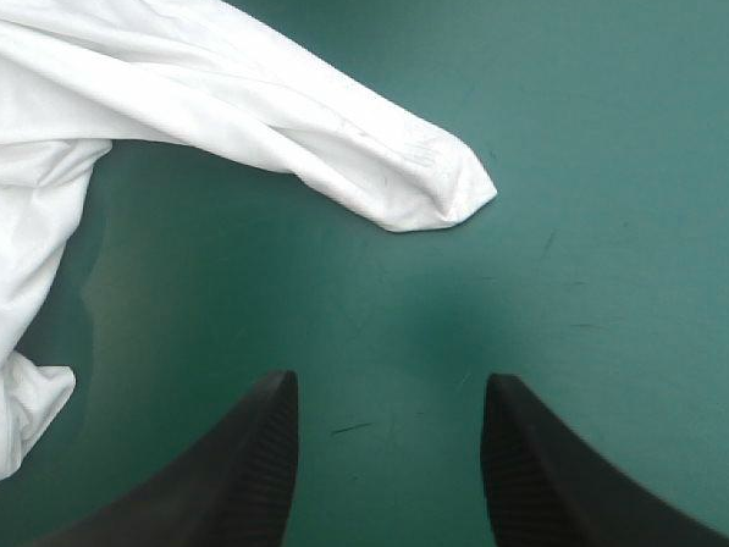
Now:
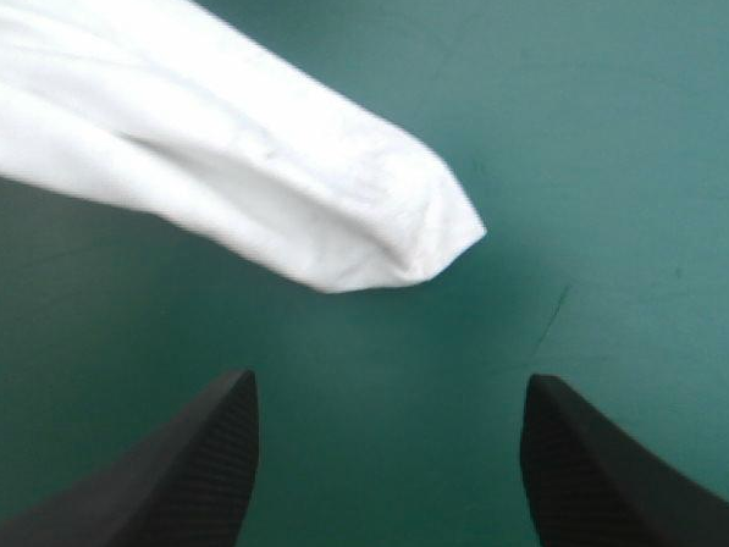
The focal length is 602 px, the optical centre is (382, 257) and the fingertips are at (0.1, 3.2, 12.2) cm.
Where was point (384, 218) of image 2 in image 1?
[432, 175]
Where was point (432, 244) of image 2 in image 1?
[463, 199]
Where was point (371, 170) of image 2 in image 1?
[424, 150]
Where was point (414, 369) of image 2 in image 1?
[448, 285]
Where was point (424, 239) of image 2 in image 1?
[457, 195]
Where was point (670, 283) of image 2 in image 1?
[622, 232]
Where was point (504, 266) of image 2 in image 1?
[510, 218]
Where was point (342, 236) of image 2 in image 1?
[404, 191]
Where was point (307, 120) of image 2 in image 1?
[384, 119]
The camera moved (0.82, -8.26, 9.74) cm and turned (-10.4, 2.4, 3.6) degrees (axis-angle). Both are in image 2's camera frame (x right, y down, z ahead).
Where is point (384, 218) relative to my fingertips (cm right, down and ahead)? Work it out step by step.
In image 1: (432, 175)
Lens distortion: small
Corrected for the turn = (432, 175) rotated by (10.4, -2.4, -3.6) degrees = (399, 58)
Parallax in y = 58 − 218 = -160 px
Pixels from centre = 58 − 257 = -199 px
Depth = (focal length × move down − pixels from centre × move ahead) / parallax = (602 × (-8.26) − (-199) × 9.74) / (-160) = (-4972.52 − (-1938.26)) / (-160) = -3034.26 / (-160) = 19.0 cm
Right of the camera = (x − centre x) × depth / focal length = (384 − 382) × 19.0 / 602 = 0.1 cm
Down from the camera = (y − centre y) × depth / focal length = (218 − 257) × 19.0 / 602 = -1.2 cm
Offset = (right, down, depth) − fingertips = (0.1, -1.2, 19.0) − (0.1, 3.2, 12.2) = (0.0, -4.4, 6.8) cm
Between the fingers? no
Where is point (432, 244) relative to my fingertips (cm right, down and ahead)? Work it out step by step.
In image 1: (463, 199)
Lens distortion: small
Corrected for the turn = (463, 199) rotated by (10.4, -2.4, -3.6) degrees = (432, 82)
Parallax in y = 82 − 244 = -162 px
Pixels from centre = 82 − 257 = -175 px
Depth = (focal length × move down − pixels from centre × move ahead) / parallax = (602 × (-8.26) − (-175) × 9.74) / (-162) = (-4972.52 − (-1704.5)) / (-162) = -3268.02 / (-162) = 20.2 cm
Right of the camera = (x − centre x) × depth / focal length = (432 − 382) × 20.2 / 602 = 1.7 cm
Down from the camera = (y − centre y) × depth / focal length = (244 − 257) × 20.2 / 602 = -0.4 cm
Offset = (right, down, depth) − fingertips = (1.7, -0.4, 20.2) − (0.1, 3.2, 12.2) = (1.6, -3.6, 8.0) cm
Between the fingers? no
